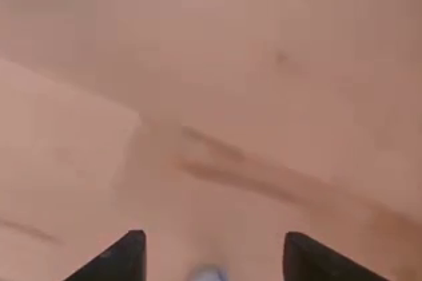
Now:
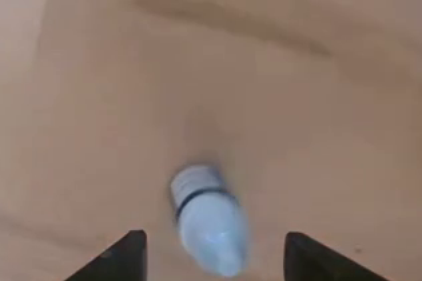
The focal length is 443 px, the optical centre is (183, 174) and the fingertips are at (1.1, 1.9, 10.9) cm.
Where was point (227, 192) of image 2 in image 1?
out of view
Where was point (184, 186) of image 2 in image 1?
out of view
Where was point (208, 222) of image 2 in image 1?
out of view
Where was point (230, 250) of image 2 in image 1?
out of view
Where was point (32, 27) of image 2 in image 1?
[112, 179]
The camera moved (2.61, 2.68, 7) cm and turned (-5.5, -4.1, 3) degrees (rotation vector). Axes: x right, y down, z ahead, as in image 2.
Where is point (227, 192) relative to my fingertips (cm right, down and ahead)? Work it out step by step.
In image 1: out of view, so can't triangulate
Estimated depth: about 13.9 cm
Right of the camera = (x - centre x) * depth / focal length = (227 - 183) * 13.9 / 443 = 1.4 cm
Down from the camera = (y - centre y) * depth / focal length = (192 - 174) * 13.9 / 443 = 0.6 cm
From the fingertips = (right, down, depth) - fingertips = (1.4, 0.6, 13.9) - (1.1, 1.9, 10.9) = (0.3, -1.3, 3.0) cm
Between the fingers? no
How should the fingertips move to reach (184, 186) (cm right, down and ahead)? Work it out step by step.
In image 1: out of view, so can't triangulate
Estimated depth: about 13.6 cm
Right of the camera = (x - centre x) * depth / focal length = (184 - 183) * 13.6 / 443 = 0.0 cm
Down from the camera = (y - centre y) * depth / focal length = (186 - 174) * 13.6 / 443 = 0.4 cm
From the fingertips = (right, down, depth) - fingertips = (0.0, 0.4, 13.6) - (1.1, 1.9, 10.9) = (-1.1, -1.5, 2.7) cm
Between the fingers? no
